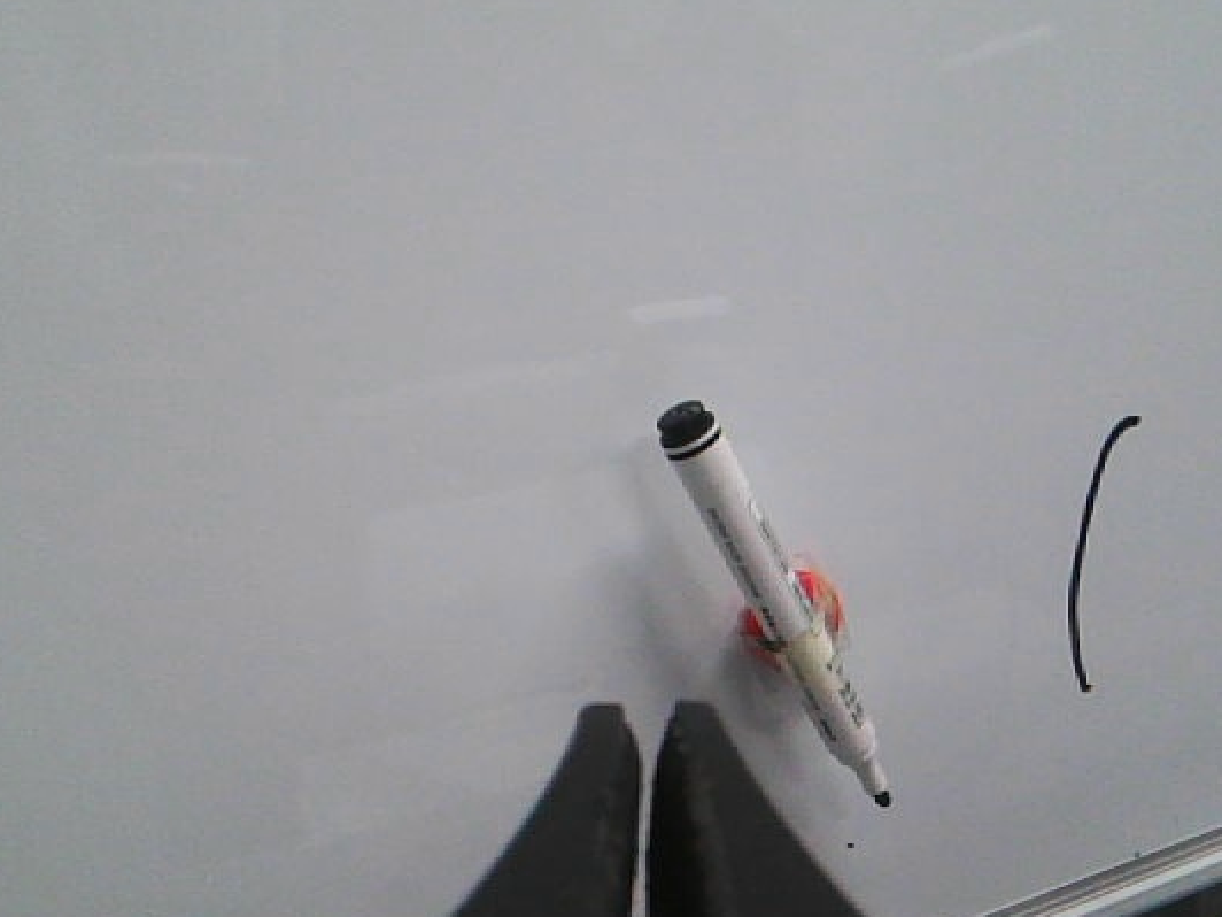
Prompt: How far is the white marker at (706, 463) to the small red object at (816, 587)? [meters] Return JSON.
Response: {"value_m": 0.060}

